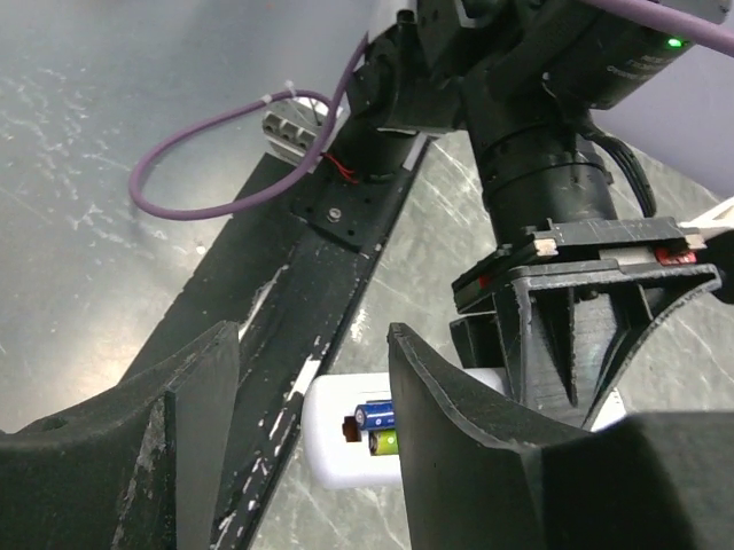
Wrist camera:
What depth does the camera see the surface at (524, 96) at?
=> Close to 0.248 m.
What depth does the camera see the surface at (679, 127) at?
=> Close to 0.645 m.
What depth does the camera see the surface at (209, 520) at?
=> Close to 0.109 m.
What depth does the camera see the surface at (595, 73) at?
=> Close to 0.215 m.
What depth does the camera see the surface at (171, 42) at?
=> Close to 0.465 m.
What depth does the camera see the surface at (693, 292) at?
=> Close to 0.224 m.
